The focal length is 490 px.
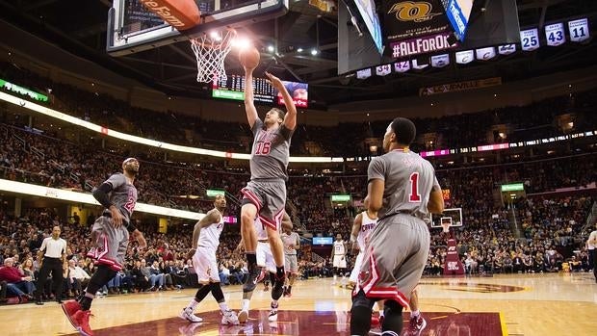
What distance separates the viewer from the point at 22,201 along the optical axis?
84.4 feet

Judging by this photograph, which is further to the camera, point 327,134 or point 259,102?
point 327,134

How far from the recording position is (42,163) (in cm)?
2388

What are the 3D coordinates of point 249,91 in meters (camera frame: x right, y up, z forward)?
(-0.57, 0.89, 5.77)

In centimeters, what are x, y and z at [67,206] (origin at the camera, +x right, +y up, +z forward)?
(-1298, -217, 2781)

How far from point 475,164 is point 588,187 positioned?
8.31m

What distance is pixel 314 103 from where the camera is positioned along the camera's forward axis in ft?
130

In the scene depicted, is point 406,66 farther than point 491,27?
Yes

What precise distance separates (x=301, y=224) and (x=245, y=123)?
952cm

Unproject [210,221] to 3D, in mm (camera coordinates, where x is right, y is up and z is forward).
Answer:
(-1234, -756, 6922)

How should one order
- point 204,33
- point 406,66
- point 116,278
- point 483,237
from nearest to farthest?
point 204,33
point 116,278
point 406,66
point 483,237

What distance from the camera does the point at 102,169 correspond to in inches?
1110

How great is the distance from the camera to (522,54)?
102 ft

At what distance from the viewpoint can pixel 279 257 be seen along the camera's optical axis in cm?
563

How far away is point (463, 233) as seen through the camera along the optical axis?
30.6 m

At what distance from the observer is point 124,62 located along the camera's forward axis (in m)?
31.5

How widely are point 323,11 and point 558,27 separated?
11523mm

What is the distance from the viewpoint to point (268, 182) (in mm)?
5484

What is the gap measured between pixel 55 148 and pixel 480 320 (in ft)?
85.0

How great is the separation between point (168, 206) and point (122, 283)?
13.6 meters

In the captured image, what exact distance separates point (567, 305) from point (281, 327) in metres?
5.08

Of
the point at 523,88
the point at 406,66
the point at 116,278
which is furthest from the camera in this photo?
the point at 523,88

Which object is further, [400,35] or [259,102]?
[259,102]
